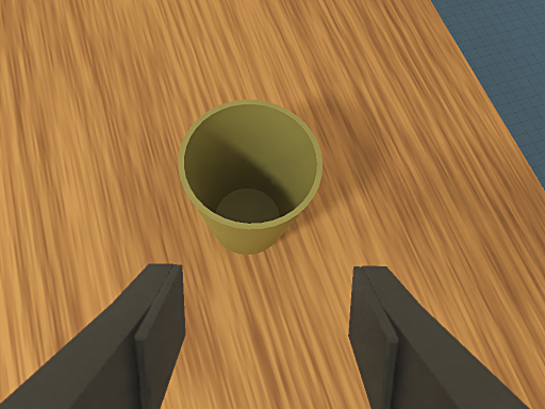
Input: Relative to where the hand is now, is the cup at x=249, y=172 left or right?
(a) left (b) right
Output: a
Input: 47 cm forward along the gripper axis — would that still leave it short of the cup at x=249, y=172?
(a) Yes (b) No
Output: b
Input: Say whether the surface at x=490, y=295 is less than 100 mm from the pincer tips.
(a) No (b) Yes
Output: a
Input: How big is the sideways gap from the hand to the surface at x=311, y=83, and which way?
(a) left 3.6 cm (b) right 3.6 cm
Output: b
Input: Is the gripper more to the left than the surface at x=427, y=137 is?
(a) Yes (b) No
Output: a
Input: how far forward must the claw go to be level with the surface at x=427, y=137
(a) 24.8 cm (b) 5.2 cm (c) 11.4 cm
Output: a
